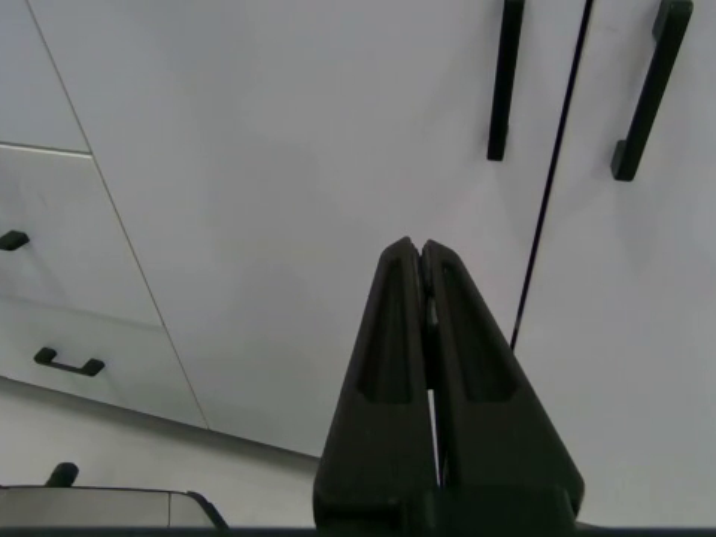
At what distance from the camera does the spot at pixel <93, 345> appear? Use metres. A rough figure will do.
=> 0.67 m from the camera.
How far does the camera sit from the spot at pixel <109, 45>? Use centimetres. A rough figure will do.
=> Estimated at 38 cm.
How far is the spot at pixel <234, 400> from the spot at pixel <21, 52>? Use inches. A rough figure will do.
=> About 17 in.
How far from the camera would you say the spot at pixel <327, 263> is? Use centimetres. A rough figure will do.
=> Roughly 45 cm.
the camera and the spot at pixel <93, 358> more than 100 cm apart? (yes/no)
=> no
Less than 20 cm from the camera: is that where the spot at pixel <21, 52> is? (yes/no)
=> no
